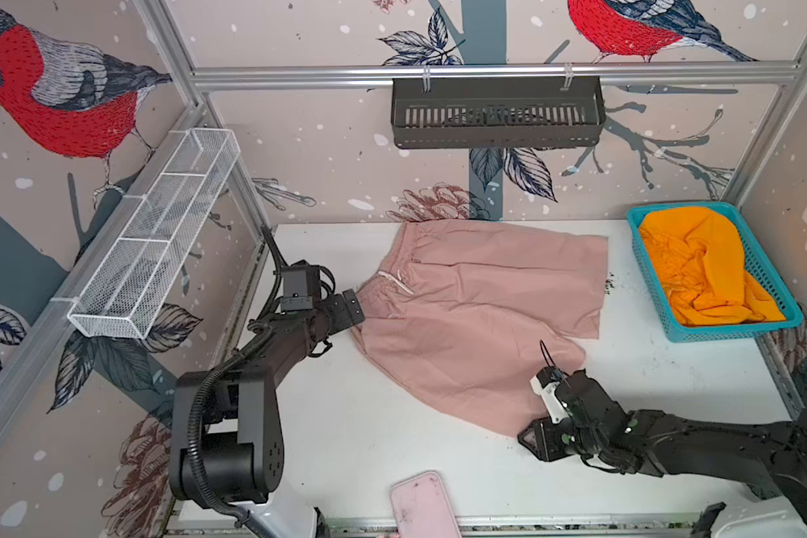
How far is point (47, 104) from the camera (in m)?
0.658
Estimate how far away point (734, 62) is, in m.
0.945
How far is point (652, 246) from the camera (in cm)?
110.5
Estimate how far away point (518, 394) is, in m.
0.890
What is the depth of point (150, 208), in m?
0.791
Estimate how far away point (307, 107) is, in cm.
102.4
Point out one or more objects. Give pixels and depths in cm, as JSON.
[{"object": "pink shorts", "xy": [474, 324], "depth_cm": 102.4}, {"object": "teal plastic basket", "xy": [706, 275], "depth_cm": 101.9}, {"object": "aluminium frame crossbar", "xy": [788, 75], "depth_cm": 93.7}, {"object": "black hanging wire basket", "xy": [428, 112], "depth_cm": 95.2}, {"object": "white wire mesh shelf", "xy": [119, 298], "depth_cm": 70.6}, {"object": "orange shorts", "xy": [698, 252], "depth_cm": 105.4}]
